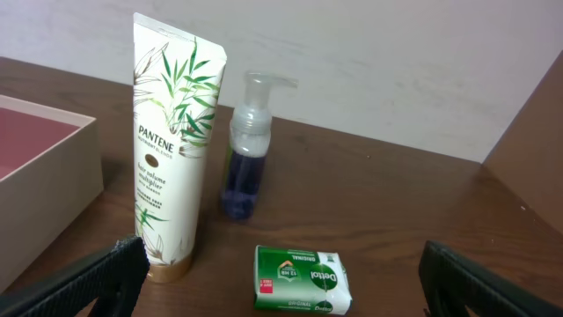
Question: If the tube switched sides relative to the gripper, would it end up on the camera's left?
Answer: No.

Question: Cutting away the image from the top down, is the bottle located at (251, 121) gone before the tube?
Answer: No.

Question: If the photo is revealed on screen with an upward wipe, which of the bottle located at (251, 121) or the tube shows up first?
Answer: The bottle.

